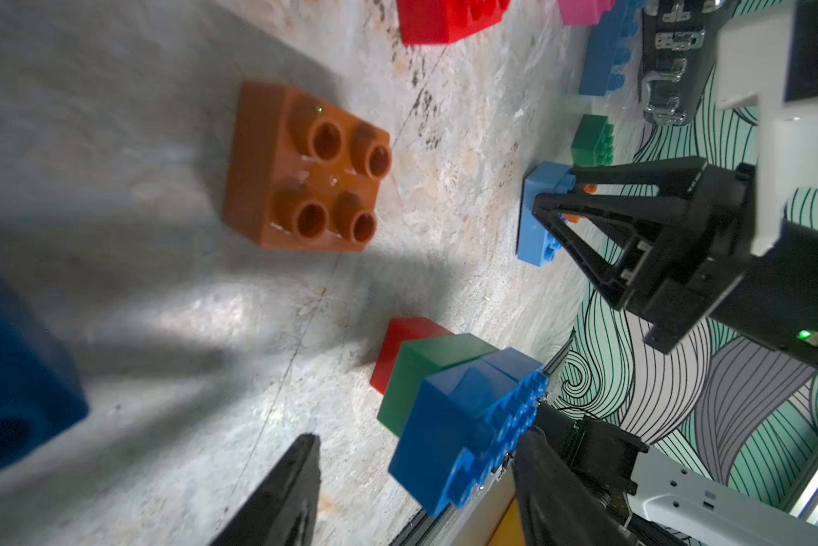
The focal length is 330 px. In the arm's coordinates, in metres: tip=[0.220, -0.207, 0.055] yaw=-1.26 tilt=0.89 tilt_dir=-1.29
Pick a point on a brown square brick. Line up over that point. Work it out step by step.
Brown square brick: at (305, 168)
Going straight down, the gripper lands at: (314, 361)
Error right in the picture ≈ -0.006 m
Error up in the picture ≈ 0.071 m
Picture right, in the arm's axes = (cos(yaw), sin(yaw)) = (cos(-1.26), sin(-1.26)) = (0.306, -0.952)
Picture up, in the arm's axes = (-sin(yaw), cos(yaw)) = (0.952, 0.306)
Move = error right × picture right + error up × picture up = -0.006 × (0.306, -0.952) + 0.071 × (0.952, 0.306) = (0.066, 0.027) m
Goal = tip + move = (0.220, -0.207) + (0.066, 0.027) = (0.286, -0.180) m
Distance to move = √(0.066² + 0.027²) = 0.071 m
Lined up to begin with (within 0.02 m)? 0.071 ≥ 0.02, so no
